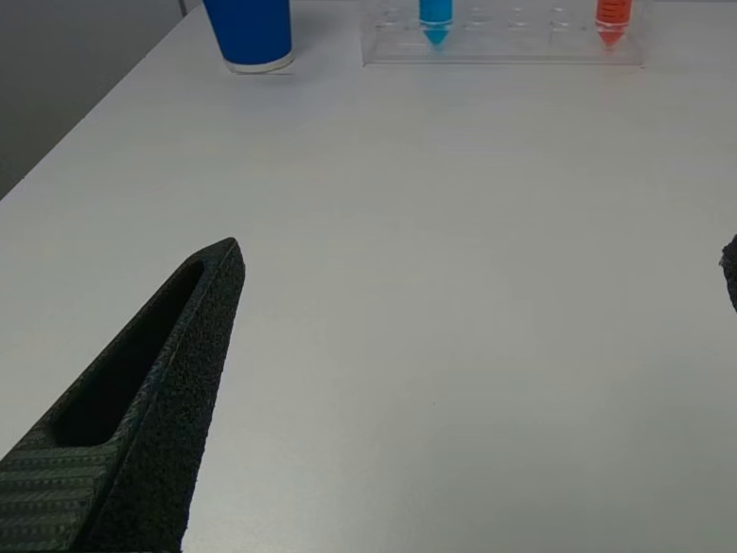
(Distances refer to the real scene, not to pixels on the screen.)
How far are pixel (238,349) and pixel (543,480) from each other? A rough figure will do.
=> Around 15 cm, point to point.
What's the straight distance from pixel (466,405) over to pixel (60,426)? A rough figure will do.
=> ~19 cm
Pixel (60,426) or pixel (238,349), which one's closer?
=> Pixel (60,426).
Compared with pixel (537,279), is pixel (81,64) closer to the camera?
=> No.
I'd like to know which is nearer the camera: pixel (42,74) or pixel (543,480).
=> Pixel (543,480), I think.
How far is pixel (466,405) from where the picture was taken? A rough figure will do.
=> About 25 cm from the camera.
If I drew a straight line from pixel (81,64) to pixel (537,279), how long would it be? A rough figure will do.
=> Roughly 73 cm in a straight line.
